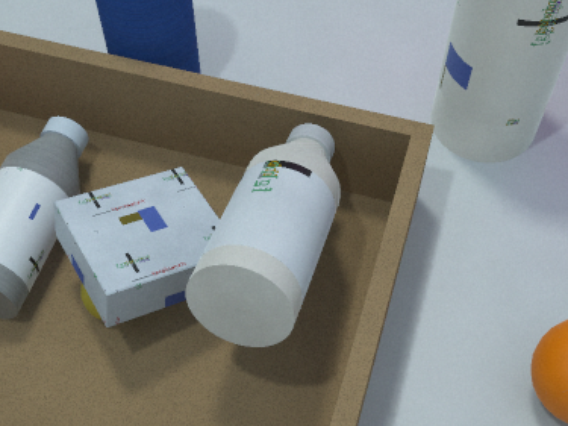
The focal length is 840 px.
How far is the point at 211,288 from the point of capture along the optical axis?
1.385 feet

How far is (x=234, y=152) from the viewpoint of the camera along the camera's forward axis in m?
0.58

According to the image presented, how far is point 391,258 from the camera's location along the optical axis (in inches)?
18.47

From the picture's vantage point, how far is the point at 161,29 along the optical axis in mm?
549

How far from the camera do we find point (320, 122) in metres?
0.53

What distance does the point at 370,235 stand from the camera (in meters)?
0.56

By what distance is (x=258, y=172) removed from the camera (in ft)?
1.54

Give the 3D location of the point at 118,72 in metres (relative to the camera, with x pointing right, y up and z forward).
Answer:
(-0.108, 0.092, 0.551)

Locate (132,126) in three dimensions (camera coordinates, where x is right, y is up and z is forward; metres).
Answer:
(-0.107, 0.061, 0.595)

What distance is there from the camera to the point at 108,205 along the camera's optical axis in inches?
19.62

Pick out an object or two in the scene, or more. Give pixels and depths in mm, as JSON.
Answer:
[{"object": "bottle", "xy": [14, 223], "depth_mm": 508}]
